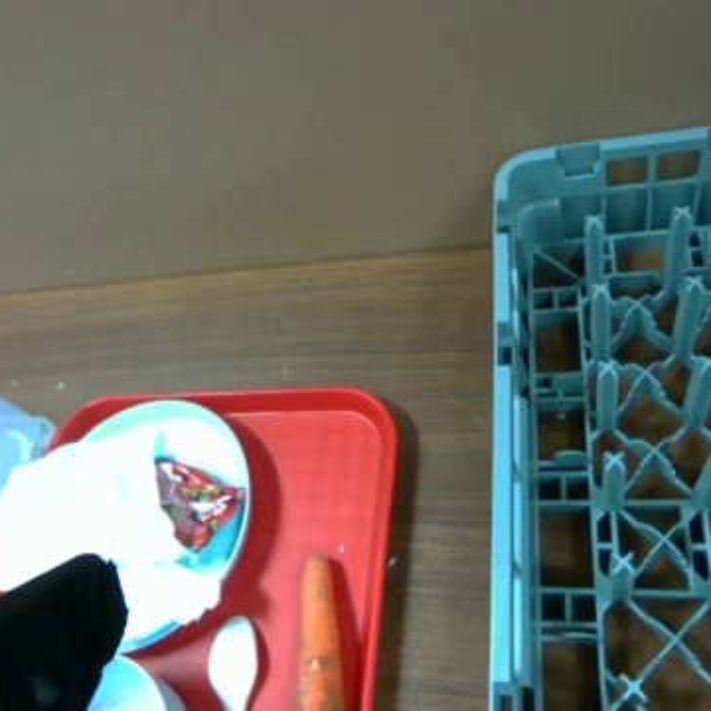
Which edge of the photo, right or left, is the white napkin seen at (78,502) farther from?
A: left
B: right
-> B
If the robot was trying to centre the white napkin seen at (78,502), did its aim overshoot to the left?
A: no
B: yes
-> A
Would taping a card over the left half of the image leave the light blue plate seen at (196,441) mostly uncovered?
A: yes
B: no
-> B
